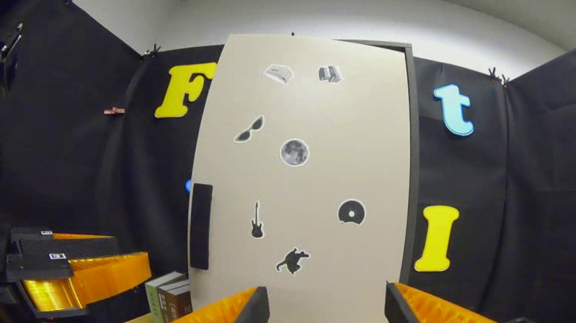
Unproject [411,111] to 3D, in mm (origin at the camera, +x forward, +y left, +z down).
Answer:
(356, -193, -93)

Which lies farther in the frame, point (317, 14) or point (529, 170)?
point (317, 14)

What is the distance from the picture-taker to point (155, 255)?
28.91 inches

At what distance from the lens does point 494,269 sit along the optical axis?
552 millimetres

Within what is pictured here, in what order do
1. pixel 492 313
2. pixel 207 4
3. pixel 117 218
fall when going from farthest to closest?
pixel 207 4 > pixel 117 218 > pixel 492 313

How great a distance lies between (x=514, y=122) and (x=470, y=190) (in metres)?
0.353

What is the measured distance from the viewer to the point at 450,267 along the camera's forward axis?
59.6 centimetres

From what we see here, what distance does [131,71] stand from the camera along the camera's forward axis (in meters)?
0.928

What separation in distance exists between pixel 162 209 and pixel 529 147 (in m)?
1.264

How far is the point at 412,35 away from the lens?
0.860 meters

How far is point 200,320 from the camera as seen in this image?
0.091m

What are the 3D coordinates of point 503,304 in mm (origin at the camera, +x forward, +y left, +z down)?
(449, -684, 530)

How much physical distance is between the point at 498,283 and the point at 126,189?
1.378 meters

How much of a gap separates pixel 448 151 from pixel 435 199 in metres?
0.185

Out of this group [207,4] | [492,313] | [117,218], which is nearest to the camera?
[492,313]

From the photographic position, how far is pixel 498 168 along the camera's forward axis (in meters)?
0.627

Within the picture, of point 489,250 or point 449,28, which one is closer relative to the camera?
point 489,250

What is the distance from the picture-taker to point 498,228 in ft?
1.914

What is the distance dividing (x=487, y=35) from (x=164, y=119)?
1535mm

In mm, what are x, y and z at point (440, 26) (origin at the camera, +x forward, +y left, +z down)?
(850, -679, -744)

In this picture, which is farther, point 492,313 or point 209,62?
point 209,62

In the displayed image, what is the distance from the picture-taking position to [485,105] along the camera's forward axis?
2.203 feet

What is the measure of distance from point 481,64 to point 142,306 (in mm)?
1814
